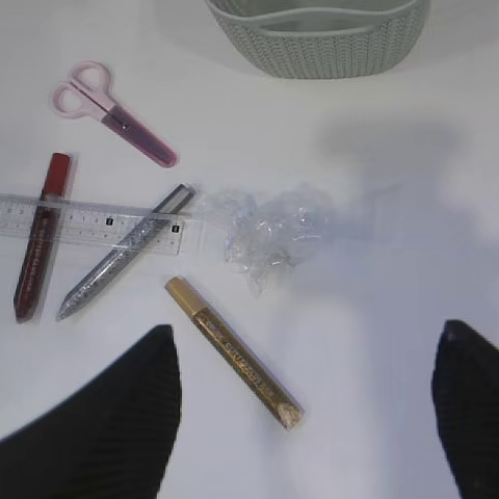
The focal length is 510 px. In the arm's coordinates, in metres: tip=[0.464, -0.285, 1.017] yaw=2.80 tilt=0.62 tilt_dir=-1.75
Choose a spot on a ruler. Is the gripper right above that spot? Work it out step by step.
Ruler: pixel (90, 224)
Going straight down, the gripper lands at: (338, 327)
Offset right in the image ≈ -0.178 m
Offset up in the image ≈ 0.077 m
Image right, in the arm's axes = (cos(yaw), sin(yaw)) = (cos(2.80), sin(2.80)) = (-0.942, 0.335)
Image up, in the arm's axes = (-sin(yaw), cos(yaw)) = (-0.335, -0.942)
Move = offset right · image right + offset up · image up = -0.178 · (-0.942, 0.335) + 0.077 · (-0.335, -0.942) = (0.142, -0.132) m
Goal = tip + move = (0.464, -0.285) + (0.142, -0.132) = (0.606, -0.417) m
Length of the move = √(0.142² + (-0.132)²) = 0.194 m
Lined up (within 0.02 m)? 0.194 ≥ 0.02, so no
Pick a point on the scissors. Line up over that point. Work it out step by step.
Scissors: pixel (100, 106)
Going straight down, the gripper lands at: (338, 327)
Offset right in the image ≈ -0.186 m
Offset up in the image ≈ 0.176 m
Image right, in the arm's axes = (cos(yaw), sin(yaw)) = (cos(2.80), sin(2.80)) = (-0.942, 0.335)
Image up, in the arm's axes = (-sin(yaw), cos(yaw)) = (-0.335, -0.942)
Move = offset right · image right + offset up · image up = -0.186 · (-0.942, 0.335) + 0.176 · (-0.335, -0.942) = (0.116, -0.228) m
Goal = tip + move = (0.464, -0.285) + (0.116, -0.228) = (0.580, -0.513) m
Length of the move = √(0.116² + (-0.228)²) = 0.256 m
Lined up before the move (within 0.02 m)? 0.256 ≥ 0.02, so no
